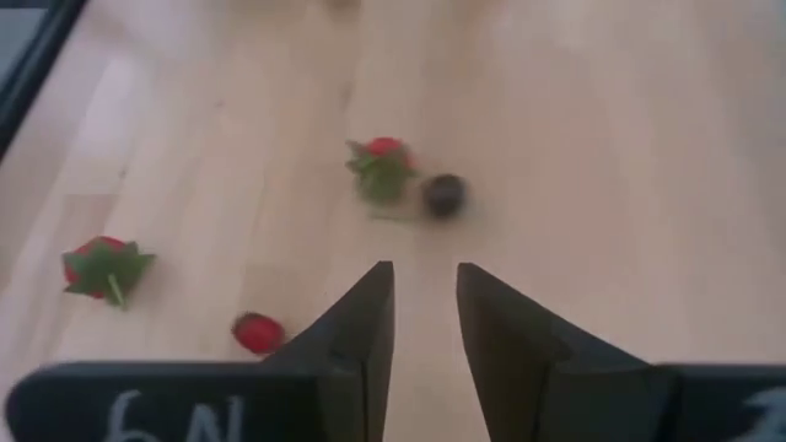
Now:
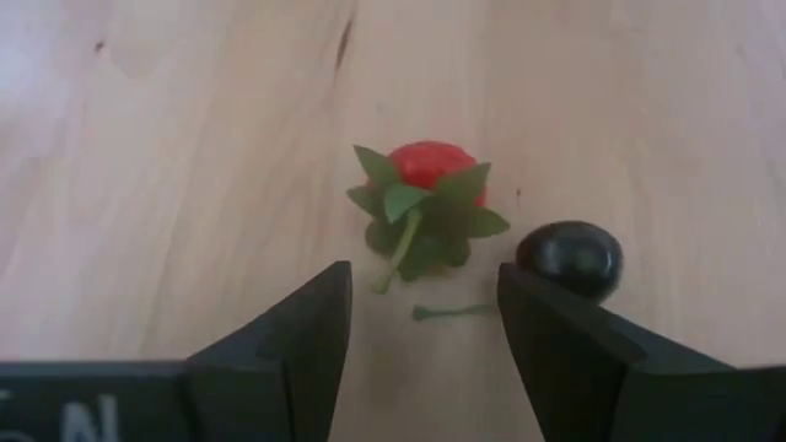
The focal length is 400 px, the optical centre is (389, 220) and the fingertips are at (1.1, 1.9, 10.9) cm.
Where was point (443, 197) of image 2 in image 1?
[388, 161]
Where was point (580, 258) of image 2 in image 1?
[446, 193]
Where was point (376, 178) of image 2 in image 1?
[358, 155]
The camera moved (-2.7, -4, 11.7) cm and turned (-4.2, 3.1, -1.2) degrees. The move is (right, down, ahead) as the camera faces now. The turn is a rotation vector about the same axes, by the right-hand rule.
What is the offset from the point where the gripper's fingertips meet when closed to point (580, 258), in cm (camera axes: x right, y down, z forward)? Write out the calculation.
Match in image 1: (446, 193)
Lens distortion: small
Without the rotation = (446, 193) rotated by (4.2, -3.1, 1.2) degrees = (425, 165)
Parallax in x = 425 - 580 = -155 px
Pixels from centre = 425 - 389 = 36 px
Depth = (focal length * move right - pixels from centre * move ahead) / parallax = (400 * (-2.7) - 36 * 11.7) / (-155) = (-1080 - 421.2) / (-155) = -1501.2 / (-155) = 9.7 cm
Right of the camera = (x - centre x) * depth / focal length = (580 - 389) * 9.7 / 400 = 4.6 cm
Down from the camera = (y - centre y) * depth / focal length = (258 - 220) * 9.7 / 400 = 0.9 cm
Offset = (right, down, depth) - fingertips = (4.6, 0.9, 9.7) - (1.1, 1.9, 10.9) = (3.5, -1.0, -1.2) cm
Would the fingertips close on that exact spot? maybe
